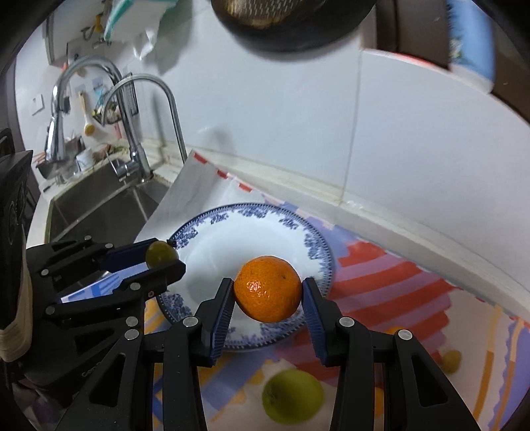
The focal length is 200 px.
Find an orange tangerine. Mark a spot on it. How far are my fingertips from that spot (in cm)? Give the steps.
Where the fingertips would meet: at (269, 284), depth ≈ 12.9 cm
Orange tangerine: at (267, 288), depth ≈ 10.8 cm
Ahead = object depth − fingertip depth = 10.8 − 12.9 = -2.1 cm
Right of the fingertips ≈ -0.1 cm
Down from the fingertips ≈ -0.3 cm
Distance = √(ahead² + right² + down²) = √((-2.1)² + (-0.1)² + (-0.3)²) = 2.1 cm
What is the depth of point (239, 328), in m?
0.18
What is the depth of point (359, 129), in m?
0.20
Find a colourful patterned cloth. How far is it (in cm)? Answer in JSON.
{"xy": [381, 282], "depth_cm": 22.4}
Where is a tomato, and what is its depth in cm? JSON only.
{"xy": [161, 254], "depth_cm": 14.6}
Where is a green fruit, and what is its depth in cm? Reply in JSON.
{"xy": [291, 396], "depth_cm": 10.9}
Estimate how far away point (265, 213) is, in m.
0.31
